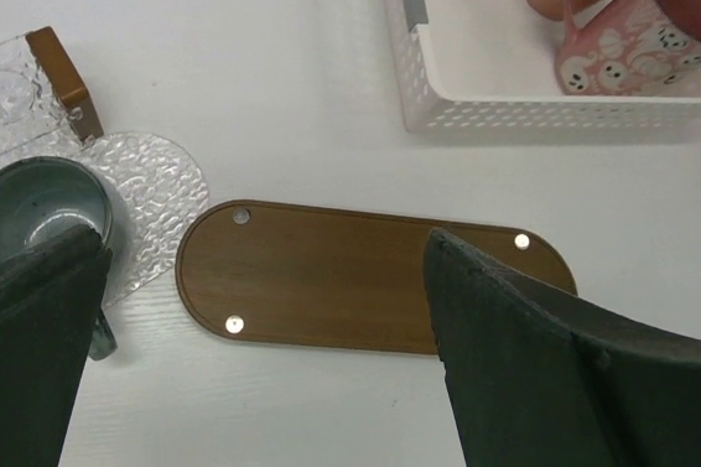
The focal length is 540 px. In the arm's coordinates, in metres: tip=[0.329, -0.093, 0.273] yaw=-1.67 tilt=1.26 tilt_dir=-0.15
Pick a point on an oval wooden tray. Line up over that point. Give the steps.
Oval wooden tray: at (291, 268)
Going straight down, the gripper lands at: (221, 321)
Error right in the image: about 0.048 m
Error up in the image: about 0.038 m
Image right, in the arm's axes = (cos(yaw), sin(yaw)) = (cos(-1.67), sin(-1.67)) = (-0.099, -0.995)
Image up, in the arm's axes = (-sin(yaw), cos(yaw)) = (0.995, -0.099)
Move = error right * image right + error up * image up = 0.048 * (-0.099, -0.995) + 0.038 * (0.995, -0.099) = (0.033, -0.052) m
Goal = tip + move = (0.329, -0.093) + (0.033, -0.052) = (0.362, -0.145) m
Distance to move = sqrt(0.033^2 + (-0.052)^2) = 0.062 m
Already lined up (within 0.02 m)? 0.062 >= 0.02, so no
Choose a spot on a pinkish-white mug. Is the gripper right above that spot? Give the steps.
Pinkish-white mug: at (674, 20)
Going straight down, the gripper lands at: (221, 321)
Error right in the image: about 0.321 m
Error up in the image: about 0.213 m
Image right, in the arm's axes = (cos(yaw), sin(yaw)) = (cos(-1.67), sin(-1.67)) = (-0.099, -0.995)
Image up, in the arm's axes = (-sin(yaw), cos(yaw)) = (0.995, -0.099)
Move = error right * image right + error up * image up = 0.321 * (-0.099, -0.995) + 0.213 * (0.995, -0.099) = (0.180, -0.340) m
Goal = tip + move = (0.329, -0.093) + (0.180, -0.340) = (0.509, -0.433) m
Distance to move = sqrt(0.180^2 + (-0.340)^2) = 0.385 m
Lined up (within 0.02 m)? 0.385 >= 0.02, so no
